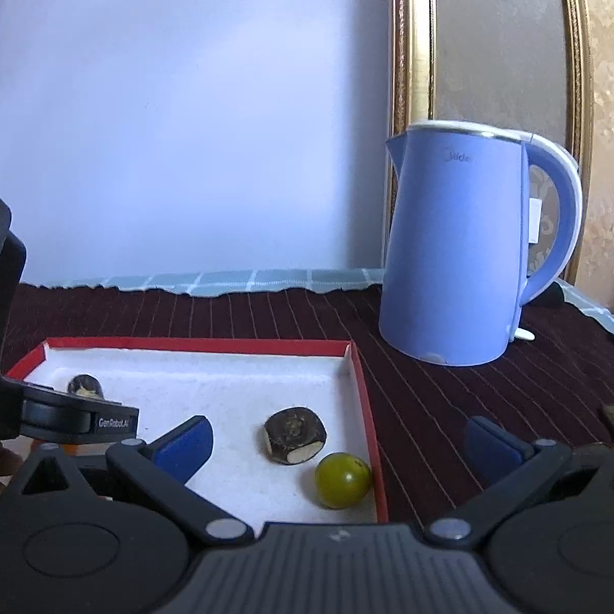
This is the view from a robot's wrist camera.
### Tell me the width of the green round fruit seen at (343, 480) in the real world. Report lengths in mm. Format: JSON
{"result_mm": 33}

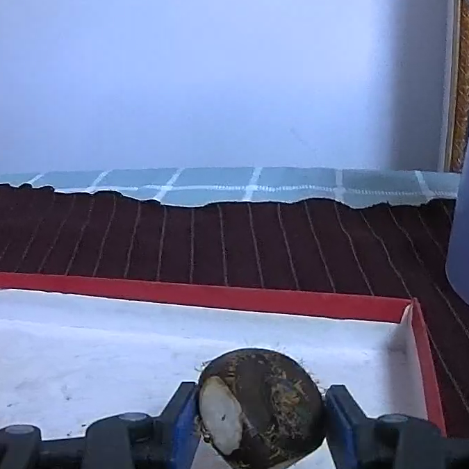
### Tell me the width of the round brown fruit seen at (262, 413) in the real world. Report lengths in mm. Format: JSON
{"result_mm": 31}

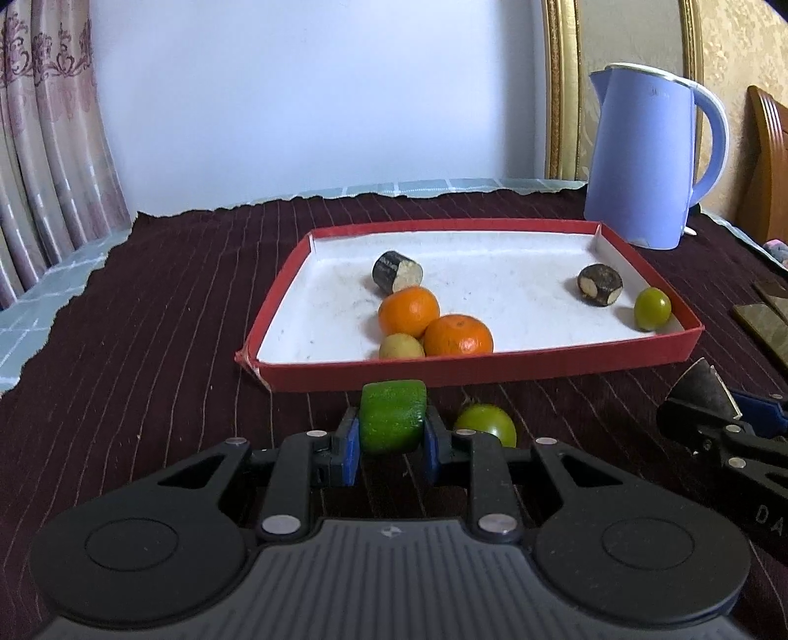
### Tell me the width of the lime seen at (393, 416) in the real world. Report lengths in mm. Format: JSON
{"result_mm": 25}

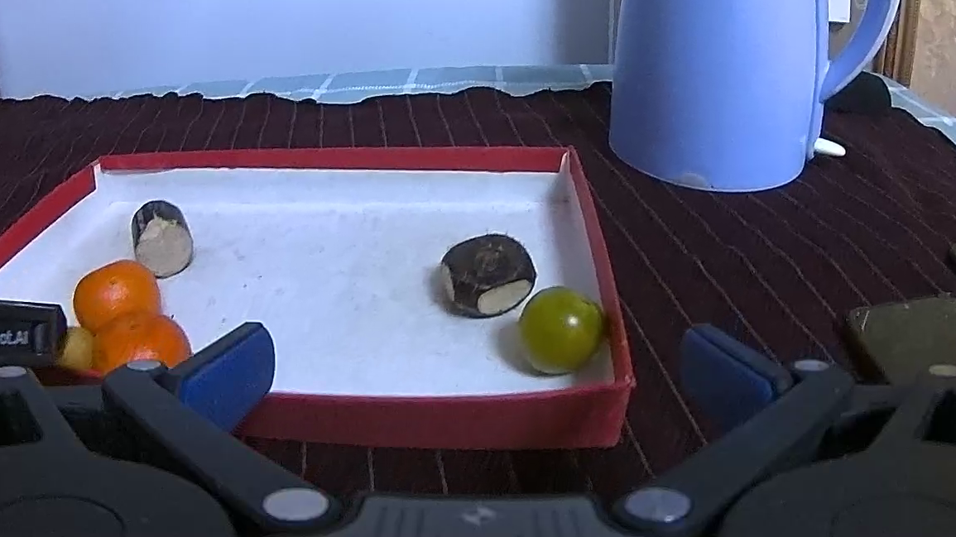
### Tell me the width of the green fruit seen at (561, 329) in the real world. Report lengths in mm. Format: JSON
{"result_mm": 33}

